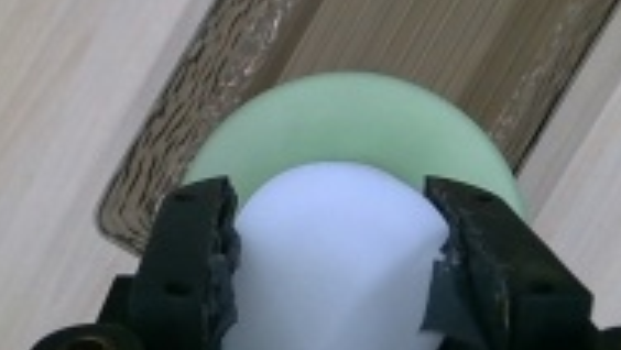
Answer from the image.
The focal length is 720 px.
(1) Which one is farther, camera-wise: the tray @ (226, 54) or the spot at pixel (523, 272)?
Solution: tray @ (226, 54)
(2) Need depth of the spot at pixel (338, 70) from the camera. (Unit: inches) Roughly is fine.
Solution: 15
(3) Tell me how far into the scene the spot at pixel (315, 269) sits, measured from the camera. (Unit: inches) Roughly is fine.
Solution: 4
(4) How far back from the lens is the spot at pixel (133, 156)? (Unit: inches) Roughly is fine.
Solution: 13
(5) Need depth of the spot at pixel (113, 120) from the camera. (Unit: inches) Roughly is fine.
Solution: 16
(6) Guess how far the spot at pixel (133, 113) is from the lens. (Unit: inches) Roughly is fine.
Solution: 16
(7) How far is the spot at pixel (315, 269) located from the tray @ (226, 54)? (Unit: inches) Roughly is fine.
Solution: 11
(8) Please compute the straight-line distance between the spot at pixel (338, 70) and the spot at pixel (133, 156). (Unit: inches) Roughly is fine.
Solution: 5
